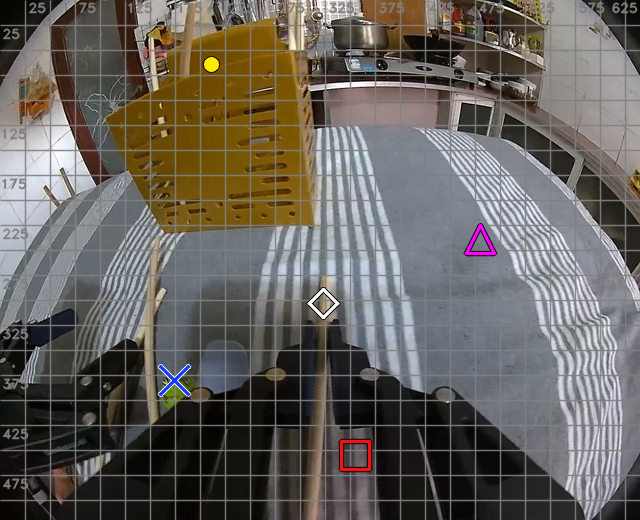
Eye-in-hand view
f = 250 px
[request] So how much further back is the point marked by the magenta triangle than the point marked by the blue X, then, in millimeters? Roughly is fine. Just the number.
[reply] 55
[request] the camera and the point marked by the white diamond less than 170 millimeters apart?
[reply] Yes.
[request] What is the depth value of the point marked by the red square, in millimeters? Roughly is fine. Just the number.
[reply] 86
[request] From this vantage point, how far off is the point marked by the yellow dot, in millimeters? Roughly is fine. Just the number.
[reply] 145
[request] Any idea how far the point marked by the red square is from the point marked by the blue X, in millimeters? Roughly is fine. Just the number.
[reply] 99
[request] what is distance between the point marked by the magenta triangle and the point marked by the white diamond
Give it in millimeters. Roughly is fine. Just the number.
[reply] 131
